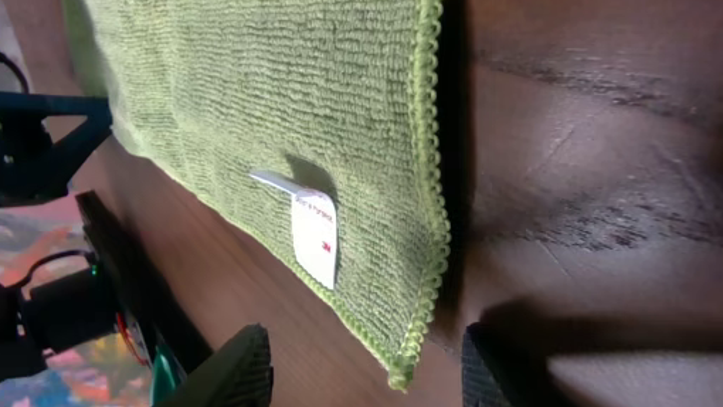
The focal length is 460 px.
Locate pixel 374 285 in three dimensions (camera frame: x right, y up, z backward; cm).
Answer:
(0.3, -1.8, -10.4)

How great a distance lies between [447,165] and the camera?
0.083 metres

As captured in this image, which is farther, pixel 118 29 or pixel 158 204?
pixel 158 204

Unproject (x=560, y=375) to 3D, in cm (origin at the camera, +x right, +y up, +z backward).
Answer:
(3.4, -2.9, -7.9)

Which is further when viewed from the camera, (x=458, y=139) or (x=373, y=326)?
(x=373, y=326)

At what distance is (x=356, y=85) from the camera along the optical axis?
0.295 ft

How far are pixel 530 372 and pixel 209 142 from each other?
0.133 metres

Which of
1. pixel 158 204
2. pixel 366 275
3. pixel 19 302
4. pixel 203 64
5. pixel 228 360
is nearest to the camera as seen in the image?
pixel 228 360

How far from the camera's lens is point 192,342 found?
1.126 ft

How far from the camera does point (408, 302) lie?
96 mm

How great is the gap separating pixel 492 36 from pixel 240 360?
0.064 m

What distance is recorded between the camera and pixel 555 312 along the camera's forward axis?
7.5 centimetres

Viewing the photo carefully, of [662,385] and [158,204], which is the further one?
[158,204]

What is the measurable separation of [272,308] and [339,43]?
126mm

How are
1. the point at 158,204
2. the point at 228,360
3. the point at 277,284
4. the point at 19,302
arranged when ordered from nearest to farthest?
the point at 228,360, the point at 277,284, the point at 158,204, the point at 19,302

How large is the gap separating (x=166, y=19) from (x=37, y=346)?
1.146 ft

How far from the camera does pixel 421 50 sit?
7.4 centimetres

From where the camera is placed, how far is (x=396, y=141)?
0.085m

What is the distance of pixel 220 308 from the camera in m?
0.255

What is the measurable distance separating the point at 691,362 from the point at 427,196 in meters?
0.045

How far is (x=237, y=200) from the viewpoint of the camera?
0.163m

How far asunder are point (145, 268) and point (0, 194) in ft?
0.527

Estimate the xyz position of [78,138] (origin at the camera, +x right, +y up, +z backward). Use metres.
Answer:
(-0.178, 0.041, -0.286)
